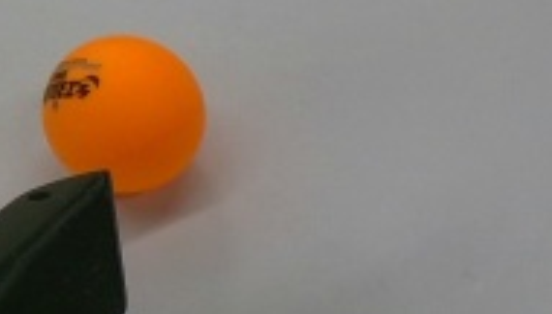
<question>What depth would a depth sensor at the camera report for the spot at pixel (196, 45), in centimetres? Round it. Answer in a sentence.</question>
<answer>The distance between the lens and the spot at pixel (196, 45) is 22 centimetres.</answer>
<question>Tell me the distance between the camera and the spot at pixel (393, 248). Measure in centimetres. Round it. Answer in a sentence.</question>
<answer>The image puts the spot at pixel (393, 248) at a depth of 17 centimetres.</answer>
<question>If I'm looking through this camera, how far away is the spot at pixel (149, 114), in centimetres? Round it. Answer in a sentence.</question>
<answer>The depth of the spot at pixel (149, 114) is 15 centimetres.</answer>
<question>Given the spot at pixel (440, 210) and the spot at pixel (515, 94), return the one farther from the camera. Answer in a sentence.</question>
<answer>Of the spot at pixel (440, 210) and the spot at pixel (515, 94), the camera is farther from the spot at pixel (515, 94).</answer>
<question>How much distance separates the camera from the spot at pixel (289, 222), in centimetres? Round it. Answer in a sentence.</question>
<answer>Along the camera's viewing axis, the spot at pixel (289, 222) is 18 centimetres out.</answer>
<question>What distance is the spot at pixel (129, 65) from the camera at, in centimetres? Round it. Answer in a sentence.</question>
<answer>The range from the camera to the spot at pixel (129, 65) is 16 centimetres.</answer>
